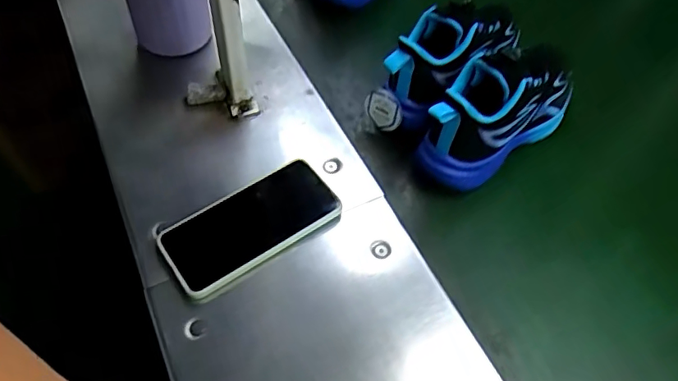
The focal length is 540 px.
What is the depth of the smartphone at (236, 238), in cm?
50.1
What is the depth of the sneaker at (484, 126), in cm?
56.7
